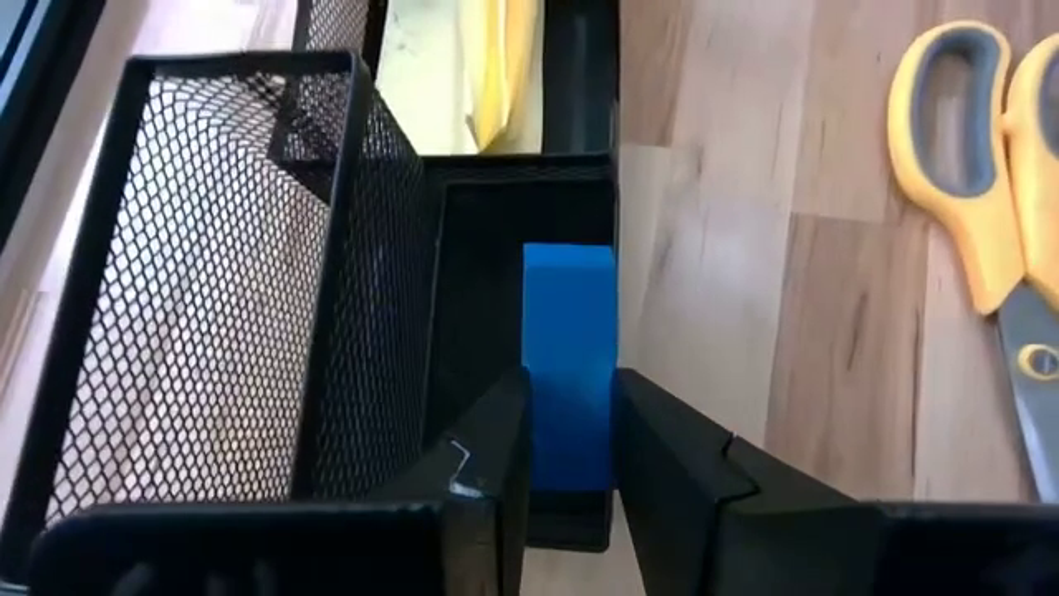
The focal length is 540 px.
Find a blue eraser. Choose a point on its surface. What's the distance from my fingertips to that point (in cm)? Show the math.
Where the fingertips would meet: at (583, 396), depth ≈ 11.0 cm
Blue eraser: at (566, 333), depth ≈ 9.7 cm
Forward = object depth - fingertip depth = 9.7 - 11.0 = -1.3 cm
Right of the fingertips ≈ -0.4 cm
Down from the fingertips ≈ -1.4 cm
Straight-line distance = √(forward² + right² + down²) = √((-1.3)² + (-0.4)² + (-1.4)²) = 2.0 cm
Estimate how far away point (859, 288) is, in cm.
17.7
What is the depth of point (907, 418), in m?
0.166
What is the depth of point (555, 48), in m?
0.210
